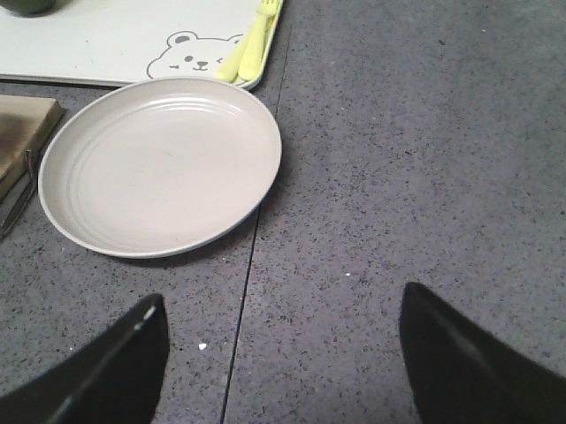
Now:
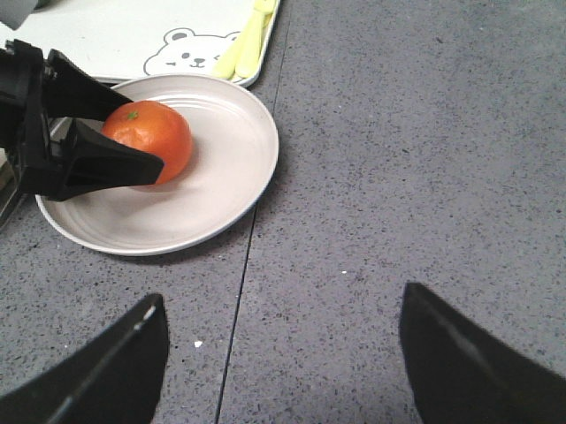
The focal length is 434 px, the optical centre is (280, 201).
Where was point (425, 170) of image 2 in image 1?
[428, 172]
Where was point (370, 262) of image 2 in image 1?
[373, 264]
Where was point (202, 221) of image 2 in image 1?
[205, 223]
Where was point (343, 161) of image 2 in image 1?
[346, 163]
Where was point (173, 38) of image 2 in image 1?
[176, 41]
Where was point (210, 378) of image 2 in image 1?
[214, 380]
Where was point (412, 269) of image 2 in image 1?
[416, 271]
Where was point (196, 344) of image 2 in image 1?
[201, 346]
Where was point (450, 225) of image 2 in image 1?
[454, 227]
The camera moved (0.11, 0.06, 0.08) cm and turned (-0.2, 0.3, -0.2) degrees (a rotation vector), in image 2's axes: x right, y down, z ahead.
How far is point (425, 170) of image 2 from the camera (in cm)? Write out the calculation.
Same point in image 1: (428, 172)
Lens distortion: small
Corrected for the turn = (428, 172) rotated by (0.2, -0.3, 0.2) degrees = (426, 171)
Disparity in x = 426 - 425 = 1 px, too small to triangulate
Depth ≈ 37.1 cm
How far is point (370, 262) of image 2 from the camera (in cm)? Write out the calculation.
Same point in image 1: (373, 264)
Lens distortion: small
Corrected for the turn = (373, 264) rotated by (0.2, -0.3, 0.2) degrees = (370, 263)
Disparity in y = 263 - 262 = 1 px, too small to triangulate
Depth ≈ 31.9 cm
